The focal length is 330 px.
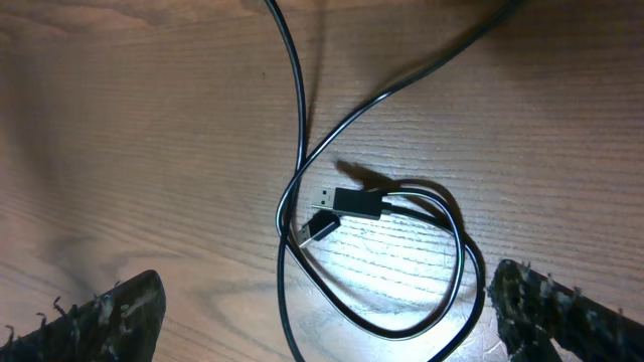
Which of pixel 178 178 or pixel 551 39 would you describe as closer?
pixel 551 39

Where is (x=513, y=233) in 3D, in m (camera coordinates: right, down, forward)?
(0.106, 0.030, 0.177)

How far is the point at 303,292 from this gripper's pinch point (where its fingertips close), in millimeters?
150

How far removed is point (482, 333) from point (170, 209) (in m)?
0.24

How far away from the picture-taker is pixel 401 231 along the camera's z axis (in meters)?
0.20

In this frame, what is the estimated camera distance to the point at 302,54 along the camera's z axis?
0.19 metres

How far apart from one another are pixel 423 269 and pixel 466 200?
5.1cm

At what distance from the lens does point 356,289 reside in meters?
0.22

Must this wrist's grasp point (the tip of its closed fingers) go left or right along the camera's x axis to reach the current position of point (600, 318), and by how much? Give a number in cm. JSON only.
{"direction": "right", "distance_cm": 5.3}

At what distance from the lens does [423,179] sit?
187 millimetres

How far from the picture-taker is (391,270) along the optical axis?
208 millimetres

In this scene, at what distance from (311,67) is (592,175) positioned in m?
0.16

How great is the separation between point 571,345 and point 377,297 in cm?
15.7

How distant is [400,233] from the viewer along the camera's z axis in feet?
0.66

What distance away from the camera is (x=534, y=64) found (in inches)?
6.10

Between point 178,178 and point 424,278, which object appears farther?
point 178,178

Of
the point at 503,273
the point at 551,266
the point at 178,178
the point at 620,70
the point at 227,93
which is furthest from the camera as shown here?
the point at 178,178

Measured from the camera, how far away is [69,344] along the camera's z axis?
0.06m

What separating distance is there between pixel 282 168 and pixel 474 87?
123 millimetres

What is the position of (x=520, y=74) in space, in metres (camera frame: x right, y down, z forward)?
(0.098, -0.051, 0.158)

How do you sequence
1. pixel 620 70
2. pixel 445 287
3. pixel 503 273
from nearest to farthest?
1. pixel 503 273
2. pixel 620 70
3. pixel 445 287

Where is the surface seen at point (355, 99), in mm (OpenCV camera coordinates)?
(21, -47, 189)

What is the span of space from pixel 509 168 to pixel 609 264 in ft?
0.23

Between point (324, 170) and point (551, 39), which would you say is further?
point (324, 170)

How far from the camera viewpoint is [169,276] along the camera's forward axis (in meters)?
0.28

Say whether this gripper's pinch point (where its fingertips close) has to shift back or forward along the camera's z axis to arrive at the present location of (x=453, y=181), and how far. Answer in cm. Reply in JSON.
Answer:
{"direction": "forward", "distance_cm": 8.6}

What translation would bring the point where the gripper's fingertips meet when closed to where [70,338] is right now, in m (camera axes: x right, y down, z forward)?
(-0.047, -0.005, -0.033)
